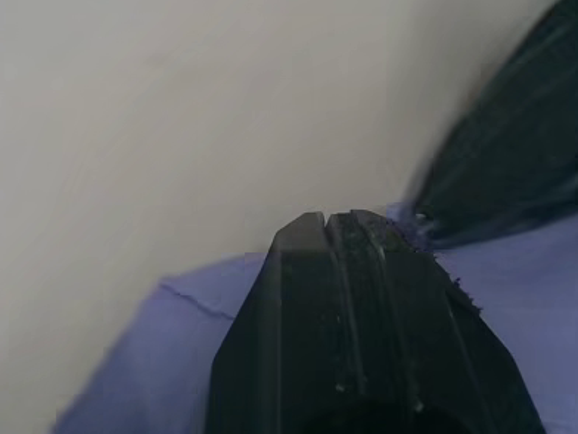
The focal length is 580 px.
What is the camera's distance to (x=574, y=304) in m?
0.091

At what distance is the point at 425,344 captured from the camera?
62mm

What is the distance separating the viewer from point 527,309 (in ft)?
0.305

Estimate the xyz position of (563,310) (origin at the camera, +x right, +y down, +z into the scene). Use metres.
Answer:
(0.043, 0.015, 0.091)

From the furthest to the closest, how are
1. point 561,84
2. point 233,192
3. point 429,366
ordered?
1. point 233,192
2. point 561,84
3. point 429,366

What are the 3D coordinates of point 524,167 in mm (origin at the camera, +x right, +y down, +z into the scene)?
(36, -7, 87)

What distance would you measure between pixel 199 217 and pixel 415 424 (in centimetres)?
6.9

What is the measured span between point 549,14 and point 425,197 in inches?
1.43

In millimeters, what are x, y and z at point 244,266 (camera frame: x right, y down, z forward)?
(-8, 9, 103)

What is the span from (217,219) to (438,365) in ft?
0.207

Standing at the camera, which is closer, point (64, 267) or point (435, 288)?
point (435, 288)

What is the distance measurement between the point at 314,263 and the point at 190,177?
59mm

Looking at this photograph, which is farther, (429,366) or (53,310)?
(53,310)

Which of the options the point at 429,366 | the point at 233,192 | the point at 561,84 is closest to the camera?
the point at 429,366

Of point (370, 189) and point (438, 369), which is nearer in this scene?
point (438, 369)

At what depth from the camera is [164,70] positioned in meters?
0.143

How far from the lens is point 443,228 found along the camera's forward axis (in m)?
0.098

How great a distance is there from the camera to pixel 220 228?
0.369ft

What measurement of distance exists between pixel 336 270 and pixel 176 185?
6.1cm

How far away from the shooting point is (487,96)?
0.309ft

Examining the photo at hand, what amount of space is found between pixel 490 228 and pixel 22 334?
0.083 meters

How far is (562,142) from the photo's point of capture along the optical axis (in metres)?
0.083

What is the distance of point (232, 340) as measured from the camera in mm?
69
